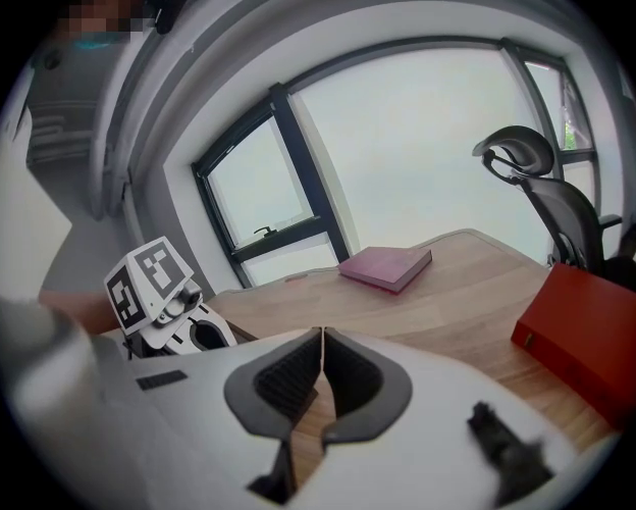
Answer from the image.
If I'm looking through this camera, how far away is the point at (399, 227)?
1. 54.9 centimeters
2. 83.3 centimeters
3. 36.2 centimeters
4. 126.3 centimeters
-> 2
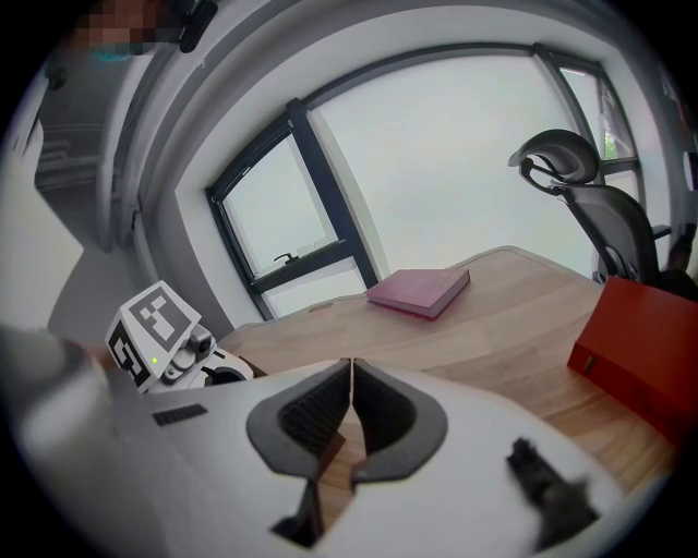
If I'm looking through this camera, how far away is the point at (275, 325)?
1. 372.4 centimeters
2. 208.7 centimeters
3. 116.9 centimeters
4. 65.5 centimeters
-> 4
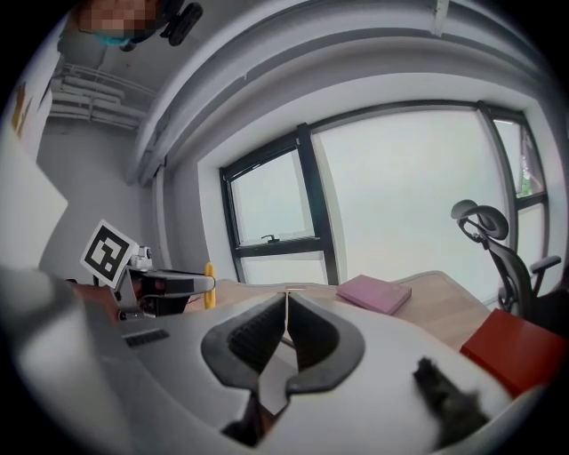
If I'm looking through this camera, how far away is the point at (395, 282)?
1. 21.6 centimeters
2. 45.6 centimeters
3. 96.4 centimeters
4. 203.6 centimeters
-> 2
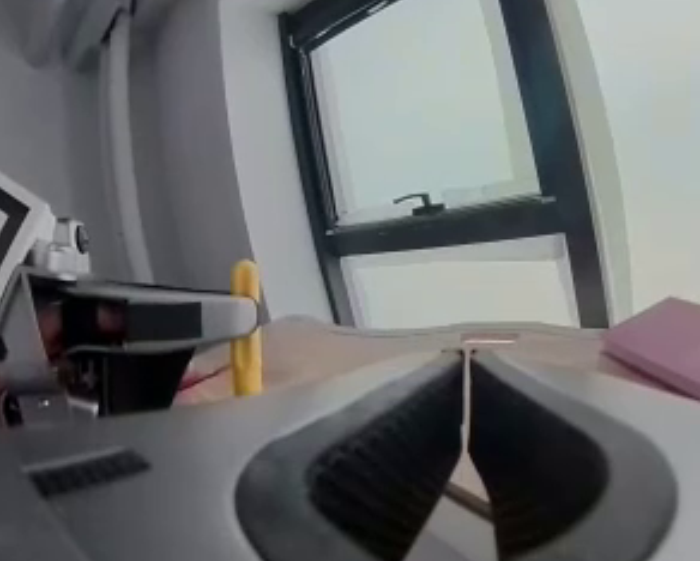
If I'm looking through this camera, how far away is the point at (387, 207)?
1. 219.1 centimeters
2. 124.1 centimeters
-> 2
